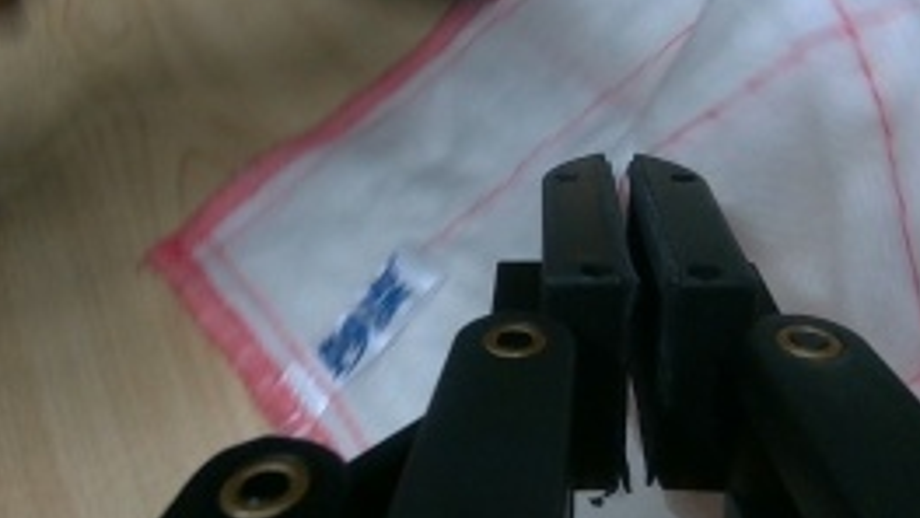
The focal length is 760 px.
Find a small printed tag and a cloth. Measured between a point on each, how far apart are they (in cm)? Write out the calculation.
Small printed tag: pixel (404, 285), depth ≈ 15.5 cm
Cloth: pixel (785, 29), depth ≈ 16.3 cm
Difference in the image plane ≈ 9.7 cm
Depth difference = 16.3 − 15.5 = 0.8 cm
Straight-line distance = √(difference in the image plane² + depth difference²) = √(9.7² + 0.8²) = 9.7 cm
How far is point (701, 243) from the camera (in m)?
0.08
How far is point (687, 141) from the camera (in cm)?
15.3
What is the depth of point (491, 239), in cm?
15.7
